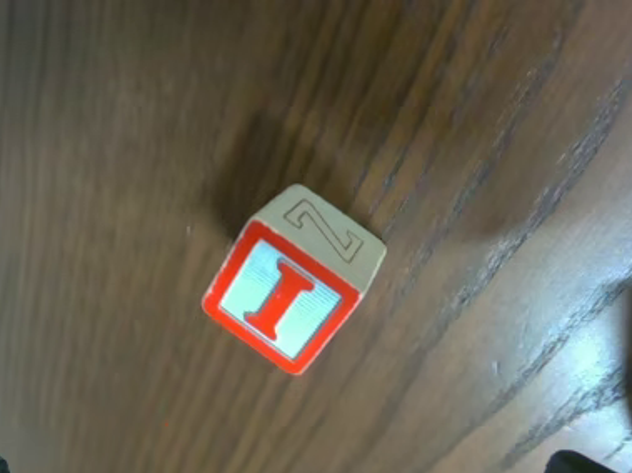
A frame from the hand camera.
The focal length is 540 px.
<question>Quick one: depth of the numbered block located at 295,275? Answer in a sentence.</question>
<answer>The range from the camera to the numbered block located at 295,275 is 11.6 centimeters.</answer>
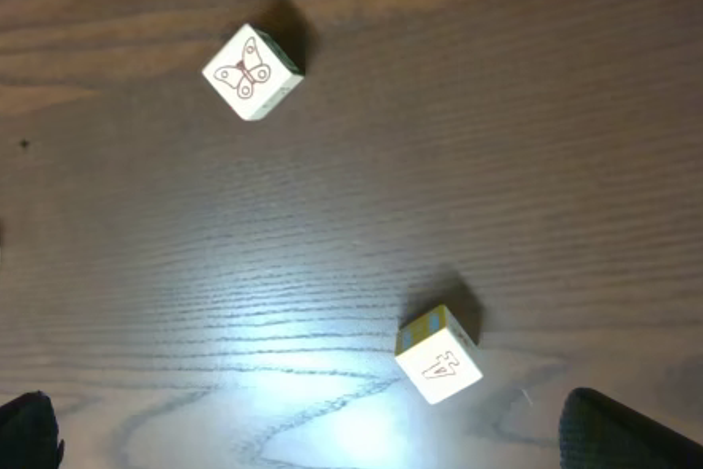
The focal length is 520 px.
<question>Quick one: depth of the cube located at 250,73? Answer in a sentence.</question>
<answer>The range from the camera to the cube located at 250,73 is 22.6 centimeters.</answer>
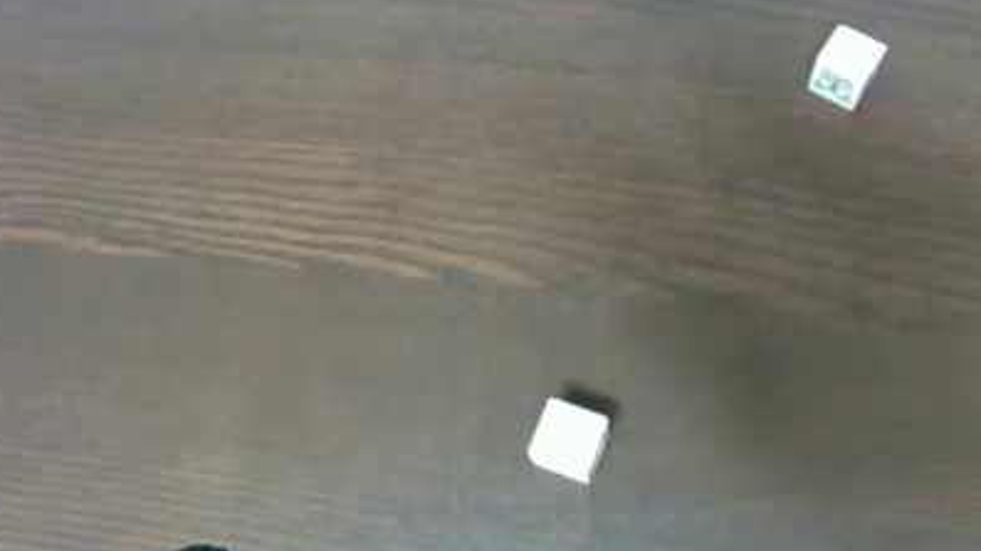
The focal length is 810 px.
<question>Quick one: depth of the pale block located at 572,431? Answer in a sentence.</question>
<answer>The range from the camera to the pale block located at 572,431 is 38.4 centimeters.</answer>
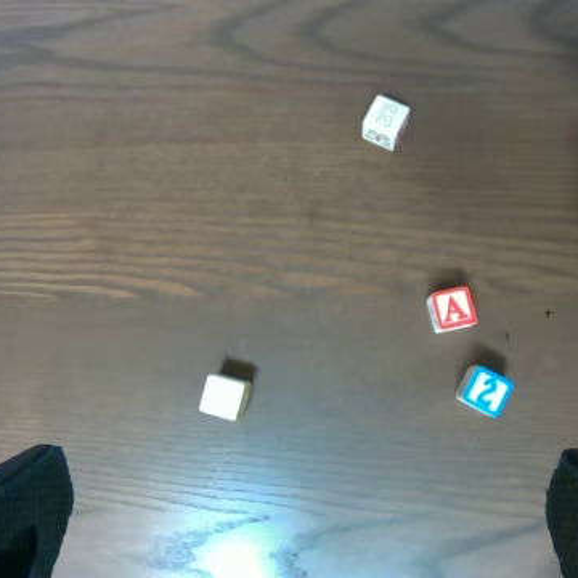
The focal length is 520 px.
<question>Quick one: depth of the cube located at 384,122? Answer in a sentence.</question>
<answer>The range from the camera to the cube located at 384,122 is 43.5 centimeters.</answer>
